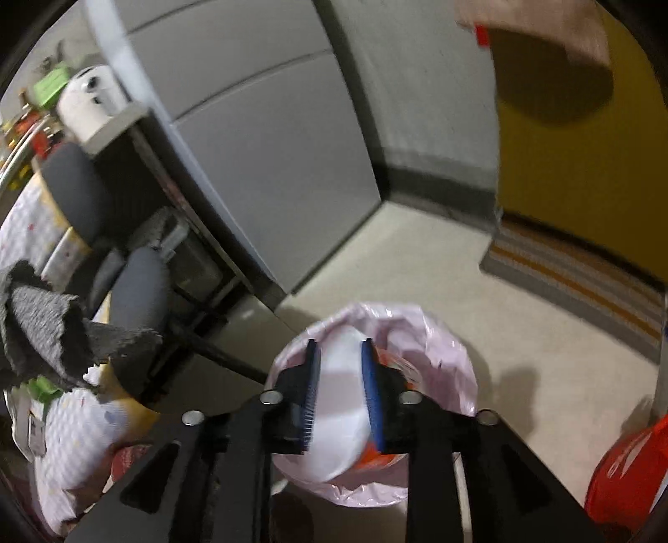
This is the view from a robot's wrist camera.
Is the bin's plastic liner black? No, the liner is a pale pink colour.
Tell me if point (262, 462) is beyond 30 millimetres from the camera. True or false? true
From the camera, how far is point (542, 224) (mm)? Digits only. 632
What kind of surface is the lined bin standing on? It is standing on a light-coloured, smooth floor.
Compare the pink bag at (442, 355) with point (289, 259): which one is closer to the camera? pink bag at (442, 355)
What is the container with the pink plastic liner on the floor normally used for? Holding trash
